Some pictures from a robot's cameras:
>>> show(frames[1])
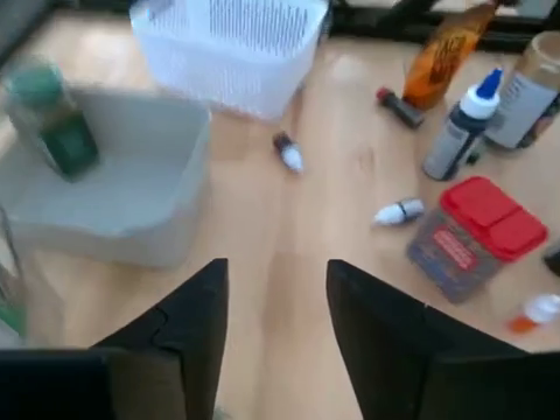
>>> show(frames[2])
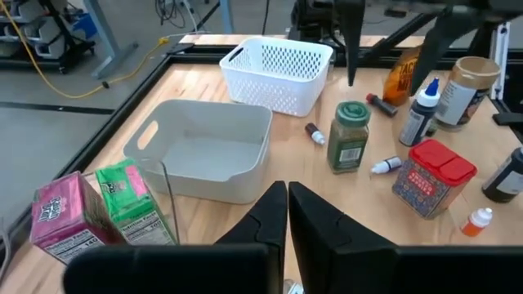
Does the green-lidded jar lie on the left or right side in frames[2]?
right

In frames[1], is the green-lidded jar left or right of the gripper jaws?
left

